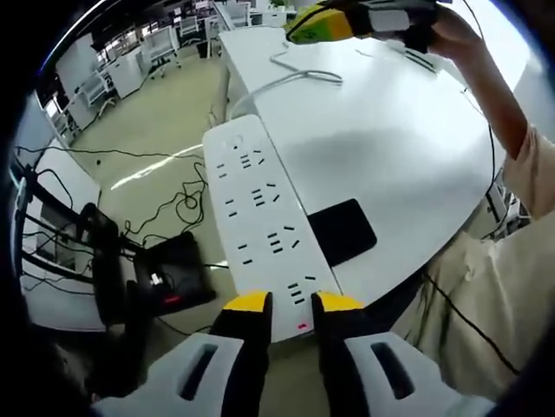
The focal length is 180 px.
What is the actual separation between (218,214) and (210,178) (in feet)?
0.134

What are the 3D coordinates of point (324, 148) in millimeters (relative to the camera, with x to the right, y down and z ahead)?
(41, -69, 202)

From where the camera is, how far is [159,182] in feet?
3.336

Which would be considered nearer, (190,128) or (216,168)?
(216,168)

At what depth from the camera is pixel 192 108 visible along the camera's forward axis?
4.545 ft

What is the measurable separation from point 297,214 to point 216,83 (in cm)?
220.9

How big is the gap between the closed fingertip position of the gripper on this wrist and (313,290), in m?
0.023

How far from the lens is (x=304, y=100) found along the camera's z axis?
0.246 meters

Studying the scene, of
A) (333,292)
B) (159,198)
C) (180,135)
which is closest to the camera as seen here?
(333,292)

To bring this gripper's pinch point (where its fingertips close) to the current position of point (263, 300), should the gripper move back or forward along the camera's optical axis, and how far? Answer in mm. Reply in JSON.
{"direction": "back", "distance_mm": 33}

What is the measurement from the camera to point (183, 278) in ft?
2.423

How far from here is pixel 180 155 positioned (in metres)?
1.121

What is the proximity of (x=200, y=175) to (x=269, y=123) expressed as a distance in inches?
39.26

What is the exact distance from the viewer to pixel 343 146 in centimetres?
20.6

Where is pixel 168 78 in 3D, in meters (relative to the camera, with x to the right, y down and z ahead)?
(-1.840, -1.972, 1.778)

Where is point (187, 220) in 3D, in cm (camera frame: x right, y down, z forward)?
(-57.6, 6.7, 92.0)

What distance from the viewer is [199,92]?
1524 mm

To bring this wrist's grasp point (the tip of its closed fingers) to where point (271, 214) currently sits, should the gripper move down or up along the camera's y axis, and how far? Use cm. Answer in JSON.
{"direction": "up", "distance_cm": 4.6}

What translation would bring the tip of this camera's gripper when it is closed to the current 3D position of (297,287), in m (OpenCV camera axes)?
(0.009, 0.008, 0.002)

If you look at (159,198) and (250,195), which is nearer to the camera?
(250,195)

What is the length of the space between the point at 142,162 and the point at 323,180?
1556mm

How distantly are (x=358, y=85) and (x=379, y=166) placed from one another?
0.744ft

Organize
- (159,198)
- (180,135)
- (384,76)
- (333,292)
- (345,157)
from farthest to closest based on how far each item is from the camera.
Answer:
(180,135) > (159,198) > (384,76) > (345,157) > (333,292)

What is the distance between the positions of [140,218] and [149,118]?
1.233 m

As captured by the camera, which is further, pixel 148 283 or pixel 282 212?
pixel 148 283

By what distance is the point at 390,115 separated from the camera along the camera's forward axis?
0.832ft

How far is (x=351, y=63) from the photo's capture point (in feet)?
1.198
